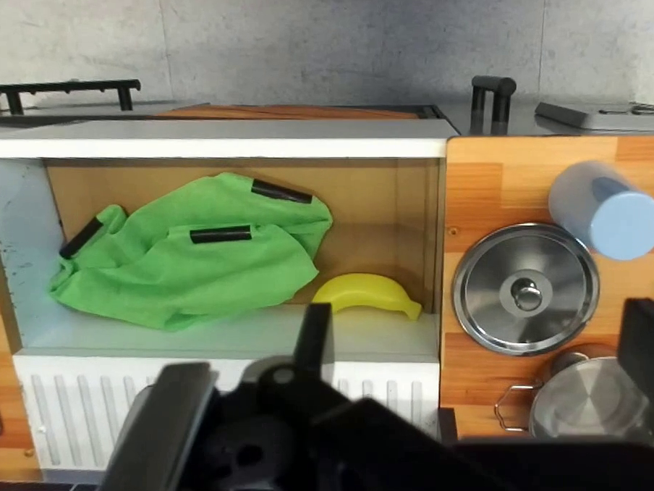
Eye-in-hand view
How long would a straight line from the pot at (x=588, y=394) to the green cloth at (x=194, y=274) be in inches? -> 12.8 inches
Quick check: width of the green cloth in inches? -> 4.4 inches
How long is the green cloth in inches? -> 10.0 inches
Which is more close to camera, the green cloth or the pot? -> the pot
